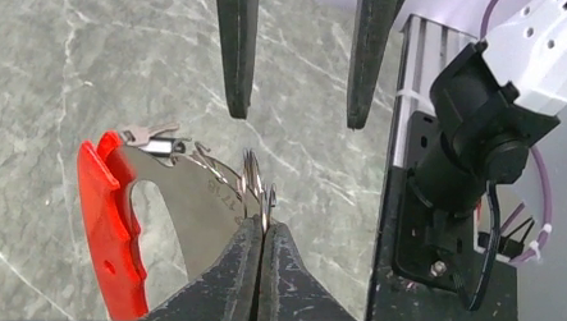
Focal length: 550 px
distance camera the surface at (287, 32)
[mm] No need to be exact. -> 616 mm
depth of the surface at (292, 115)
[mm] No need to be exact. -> 537 mm
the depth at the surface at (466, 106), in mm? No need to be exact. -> 409 mm
